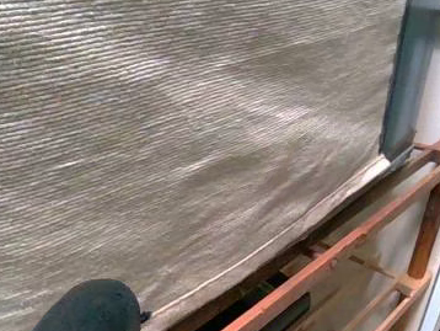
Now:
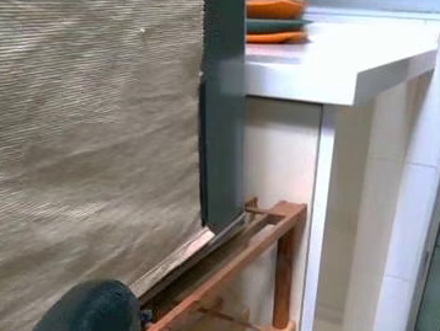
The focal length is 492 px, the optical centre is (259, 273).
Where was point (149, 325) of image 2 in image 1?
[317, 255]
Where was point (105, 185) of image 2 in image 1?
[312, 87]
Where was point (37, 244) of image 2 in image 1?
[246, 146]
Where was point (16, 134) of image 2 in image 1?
[249, 9]
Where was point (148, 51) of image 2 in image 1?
out of view
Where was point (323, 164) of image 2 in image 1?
out of view
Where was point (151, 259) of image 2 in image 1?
[334, 181]
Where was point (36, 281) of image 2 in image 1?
[237, 188]
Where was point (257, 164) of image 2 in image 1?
[422, 92]
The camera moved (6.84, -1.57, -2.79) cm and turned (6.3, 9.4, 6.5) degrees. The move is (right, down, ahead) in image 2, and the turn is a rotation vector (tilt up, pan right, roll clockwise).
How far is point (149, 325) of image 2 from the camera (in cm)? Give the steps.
Same point in image 1: (317, 255)
Lens distortion: small
With the camera's turn undone = (317, 255) rotated by (-6.3, -9.4, -6.5) degrees = (237, 307)
Shift in x = 237 - 149 = 88 px
Pixels from centre = 237 - 259 = -22 px
Depth = (focal length * move right - pixels from centre * move ahead) / shift = (492 * 6.84 - (-22) * (-2.79)) / 88 = (3365.28 - 61.38) / 88 = 3303.9 / 88 = 37.5 cm
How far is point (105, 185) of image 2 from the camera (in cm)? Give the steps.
Same point in image 1: (312, 87)
Lens distortion: small
With the camera's turn undone = (312, 87) rotated by (-6.3, -9.4, -6.5) degrees = (213, 147)
Shift in x = 213 - 105 = 108 px
Pixels from centre = 213 - 259 = -46 px
Depth = (focal length * move right - pixels from centre * move ahead) / shift = (492 * 6.84 - (-46) * (-2.79)) / 108 = (3365.28 - 128.34) / 108 = 3236.94 / 108 = 30.0 cm
